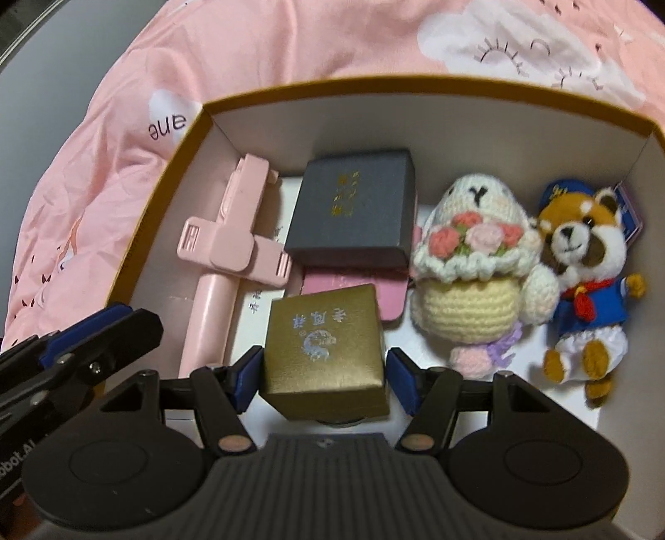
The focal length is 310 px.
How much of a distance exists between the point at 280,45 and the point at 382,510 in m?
0.346

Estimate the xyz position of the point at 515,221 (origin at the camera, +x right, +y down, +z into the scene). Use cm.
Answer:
(10.8, -3.4, 15.3)

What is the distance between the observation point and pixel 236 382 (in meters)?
0.101

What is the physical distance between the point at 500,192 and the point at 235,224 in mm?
162

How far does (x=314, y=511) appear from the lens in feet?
0.127

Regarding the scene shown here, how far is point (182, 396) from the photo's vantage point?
0.273ft

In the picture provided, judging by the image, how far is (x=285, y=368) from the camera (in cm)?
12.8

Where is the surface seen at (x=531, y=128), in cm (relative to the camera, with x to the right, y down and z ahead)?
(11.3, -8.4, 13.0)

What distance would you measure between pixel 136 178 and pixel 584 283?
1.240 feet

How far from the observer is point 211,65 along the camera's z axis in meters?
0.247

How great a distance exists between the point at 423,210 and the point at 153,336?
0.198m

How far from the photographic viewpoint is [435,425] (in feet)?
0.207

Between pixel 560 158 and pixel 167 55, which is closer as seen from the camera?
pixel 560 158

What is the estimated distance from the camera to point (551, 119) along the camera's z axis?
0.118 m

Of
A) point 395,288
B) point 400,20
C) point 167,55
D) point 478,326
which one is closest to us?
point 478,326

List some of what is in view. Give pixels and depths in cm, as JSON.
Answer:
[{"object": "gold box", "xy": [324, 345], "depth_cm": 12.9}, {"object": "pink case", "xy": [387, 299], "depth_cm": 19.3}, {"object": "sailor bear", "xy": [586, 266], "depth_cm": 12.9}]

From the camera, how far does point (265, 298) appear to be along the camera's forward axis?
0.674ft
